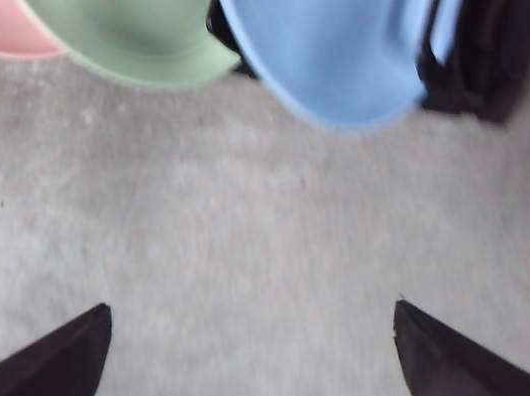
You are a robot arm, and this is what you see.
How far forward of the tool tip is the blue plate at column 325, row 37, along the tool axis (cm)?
~16.5 cm
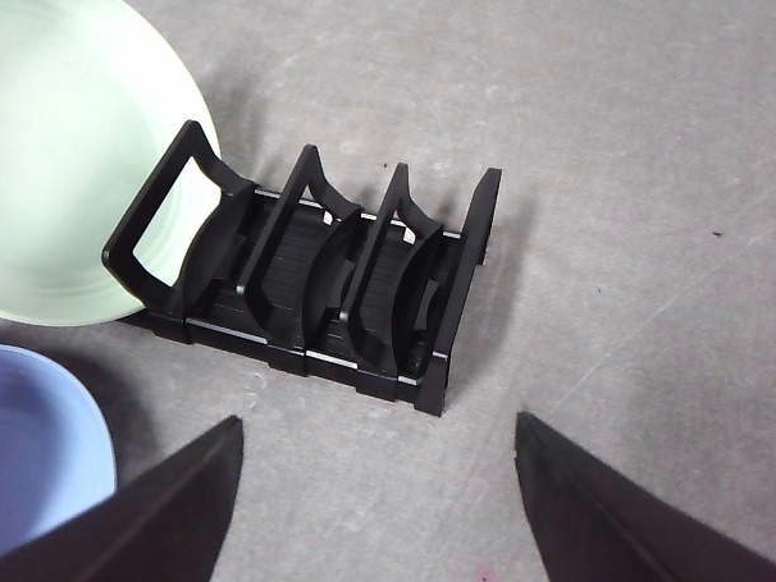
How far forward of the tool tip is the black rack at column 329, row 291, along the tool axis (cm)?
~22.9 cm
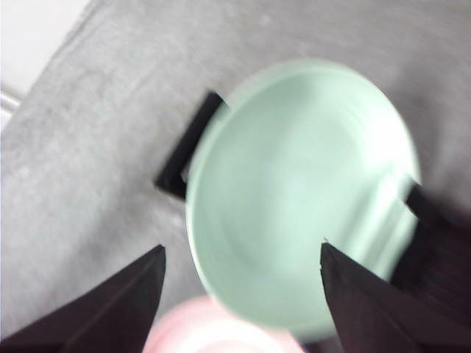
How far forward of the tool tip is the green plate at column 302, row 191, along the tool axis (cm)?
~14.3 cm
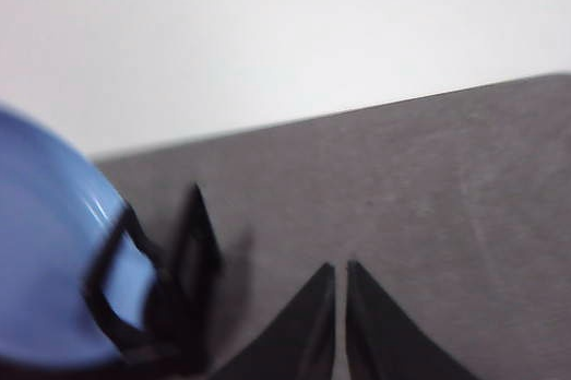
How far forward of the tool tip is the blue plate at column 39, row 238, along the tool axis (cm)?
~20.5 cm
